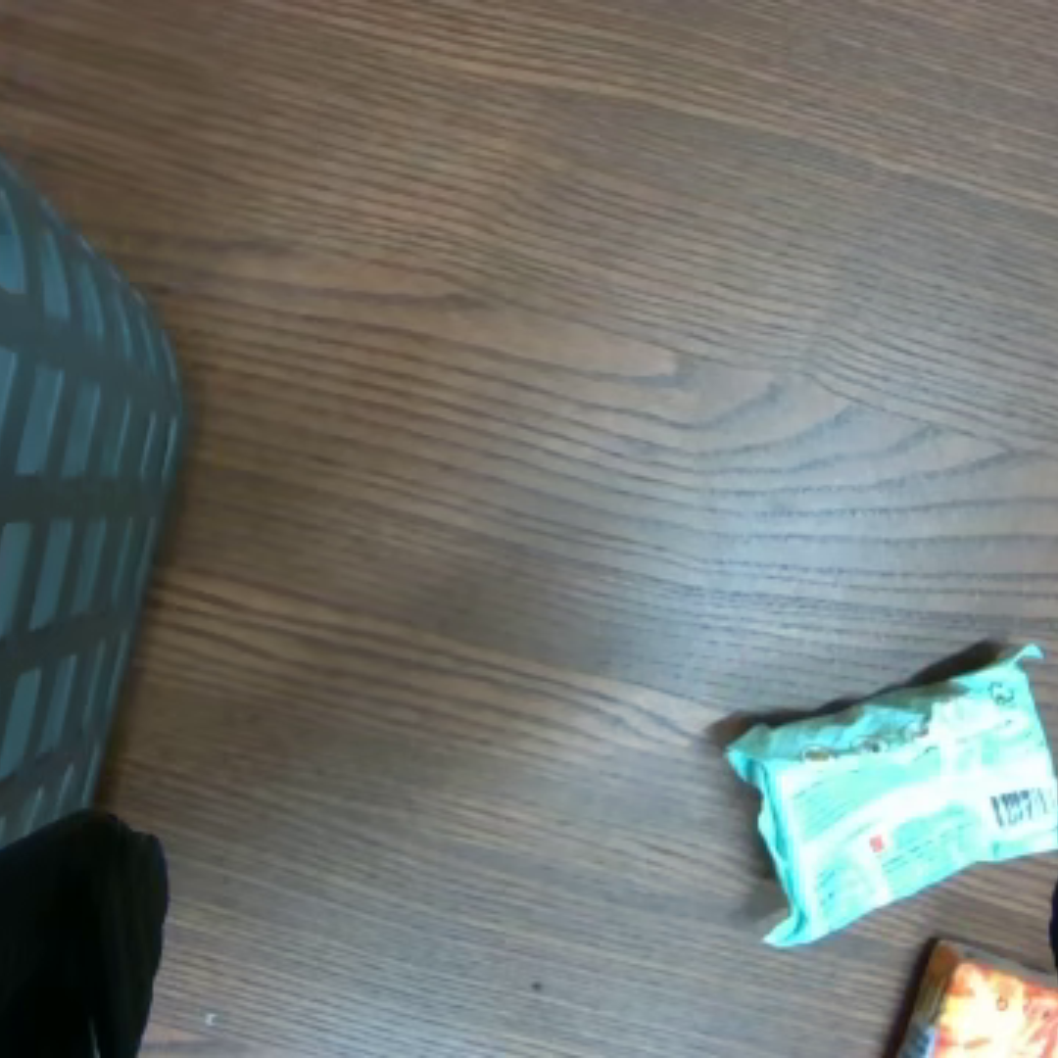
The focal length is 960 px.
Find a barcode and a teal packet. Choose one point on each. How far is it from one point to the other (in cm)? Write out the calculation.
Barcode: at (1021, 806), depth ≈ 34.3 cm
Teal packet: at (909, 780), depth ≈ 33.4 cm
Offset across the image ≈ 4.5 cm
Depth offset = 34.3 − 33.4 = 0.9 cm
Straight-line distance = √(offset across the image² + depth offset²) = √(4.5² + 0.9²) = 4.6 cm
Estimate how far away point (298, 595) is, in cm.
34.4
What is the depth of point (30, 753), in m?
0.237
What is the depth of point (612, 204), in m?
0.352
